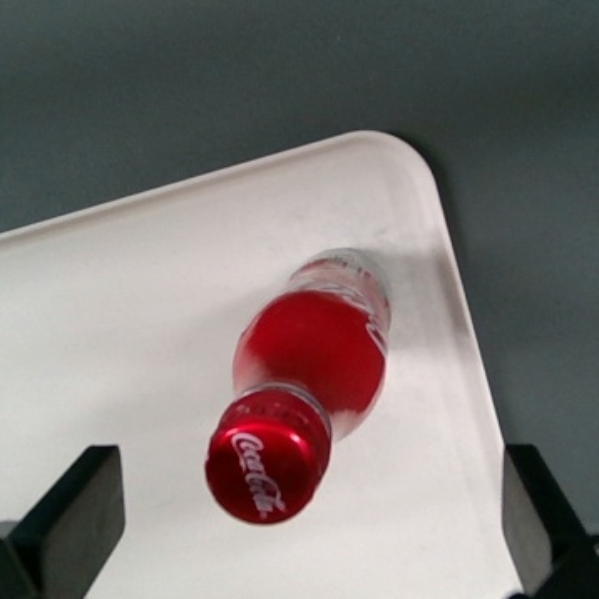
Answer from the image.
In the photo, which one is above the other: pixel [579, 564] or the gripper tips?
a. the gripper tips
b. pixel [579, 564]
a. the gripper tips

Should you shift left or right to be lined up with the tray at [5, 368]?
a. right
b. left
b. left

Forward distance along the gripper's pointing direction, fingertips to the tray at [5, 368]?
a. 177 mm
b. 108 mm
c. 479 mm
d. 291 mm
a. 177 mm

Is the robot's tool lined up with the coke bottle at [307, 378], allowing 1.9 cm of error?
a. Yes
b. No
a. Yes

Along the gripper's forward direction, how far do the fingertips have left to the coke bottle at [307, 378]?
31 mm.

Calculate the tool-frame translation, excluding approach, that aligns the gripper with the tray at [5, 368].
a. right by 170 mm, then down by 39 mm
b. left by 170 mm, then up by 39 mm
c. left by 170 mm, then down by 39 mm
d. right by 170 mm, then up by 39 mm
c. left by 170 mm, then down by 39 mm

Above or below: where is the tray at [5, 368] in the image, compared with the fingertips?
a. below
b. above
b. above

